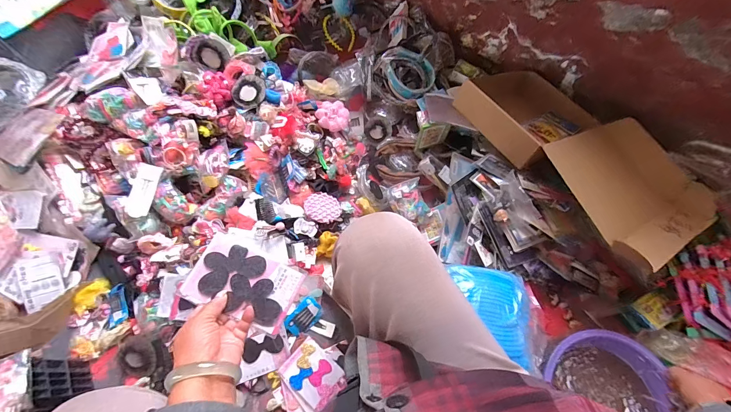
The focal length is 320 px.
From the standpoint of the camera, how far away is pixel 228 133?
912mm

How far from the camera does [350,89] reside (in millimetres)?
1032

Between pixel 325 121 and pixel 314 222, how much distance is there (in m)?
0.302

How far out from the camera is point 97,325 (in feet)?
2.541

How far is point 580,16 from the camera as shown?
89.8 cm

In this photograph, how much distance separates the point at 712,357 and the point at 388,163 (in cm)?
90.5

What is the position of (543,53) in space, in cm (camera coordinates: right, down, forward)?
(56.1, -47.8, 102.3)

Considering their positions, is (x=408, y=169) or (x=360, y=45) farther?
(x=360, y=45)

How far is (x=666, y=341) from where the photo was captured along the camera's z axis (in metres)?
0.755

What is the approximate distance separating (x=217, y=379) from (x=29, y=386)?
1.559 feet

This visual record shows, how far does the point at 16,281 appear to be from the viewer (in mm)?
765

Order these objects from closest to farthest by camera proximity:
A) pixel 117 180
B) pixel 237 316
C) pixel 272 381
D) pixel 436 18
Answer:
pixel 237 316, pixel 272 381, pixel 117 180, pixel 436 18

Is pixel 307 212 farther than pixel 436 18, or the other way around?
pixel 436 18

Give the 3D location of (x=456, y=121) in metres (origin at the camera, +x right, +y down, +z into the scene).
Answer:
(0.254, -0.234, 0.907)

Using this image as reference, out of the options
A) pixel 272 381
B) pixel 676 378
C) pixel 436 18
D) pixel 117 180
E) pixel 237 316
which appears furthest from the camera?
pixel 436 18

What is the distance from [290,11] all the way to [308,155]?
521 mm

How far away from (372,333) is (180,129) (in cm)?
72.7

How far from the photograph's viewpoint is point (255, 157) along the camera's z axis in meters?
0.872

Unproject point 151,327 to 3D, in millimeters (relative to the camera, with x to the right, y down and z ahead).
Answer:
(-470, 267, 713)

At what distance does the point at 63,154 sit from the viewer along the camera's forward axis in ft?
2.758

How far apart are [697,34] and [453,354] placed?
3.336ft

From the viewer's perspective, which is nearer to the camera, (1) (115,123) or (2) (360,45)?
(1) (115,123)

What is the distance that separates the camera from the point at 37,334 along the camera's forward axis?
631mm
